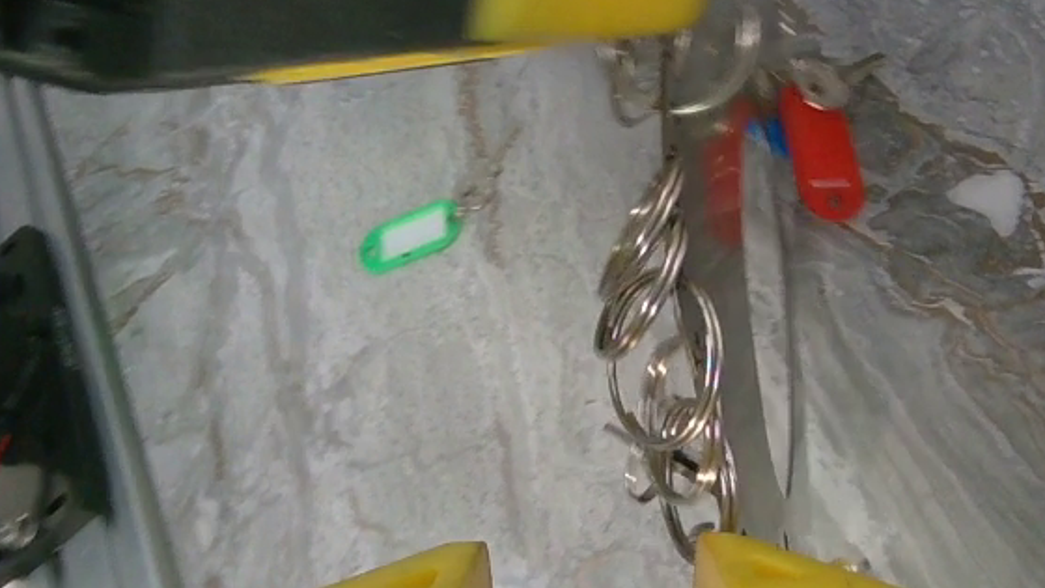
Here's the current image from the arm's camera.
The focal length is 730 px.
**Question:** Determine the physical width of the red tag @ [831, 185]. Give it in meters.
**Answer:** 0.019

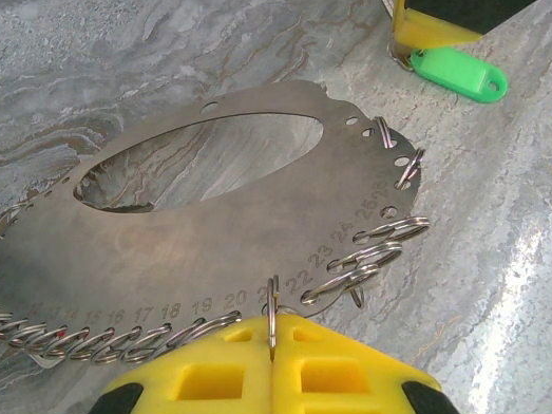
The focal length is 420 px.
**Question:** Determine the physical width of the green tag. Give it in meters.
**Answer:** 0.019

